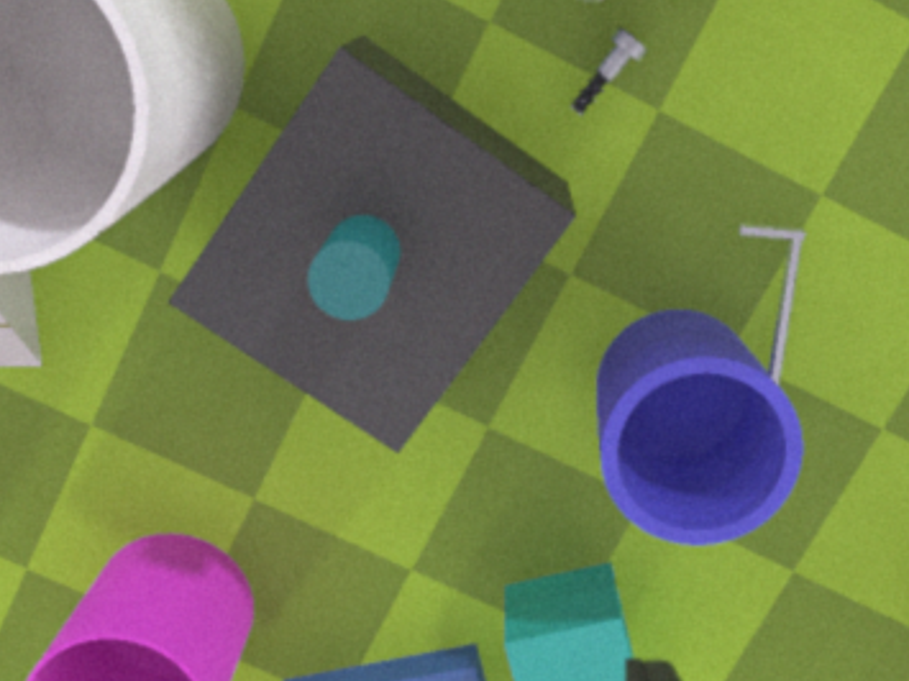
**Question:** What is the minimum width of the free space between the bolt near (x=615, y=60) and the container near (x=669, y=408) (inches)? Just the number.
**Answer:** 2.5

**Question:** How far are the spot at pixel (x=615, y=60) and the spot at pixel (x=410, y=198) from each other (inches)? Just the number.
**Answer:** 3.0

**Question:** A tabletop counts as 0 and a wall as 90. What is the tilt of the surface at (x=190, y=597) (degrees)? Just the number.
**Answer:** 89

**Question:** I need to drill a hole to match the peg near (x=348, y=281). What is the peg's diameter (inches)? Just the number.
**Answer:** 0.7

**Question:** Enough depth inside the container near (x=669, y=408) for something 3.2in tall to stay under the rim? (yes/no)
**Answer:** no

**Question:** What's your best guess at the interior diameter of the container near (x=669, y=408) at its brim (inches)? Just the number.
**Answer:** 1.8

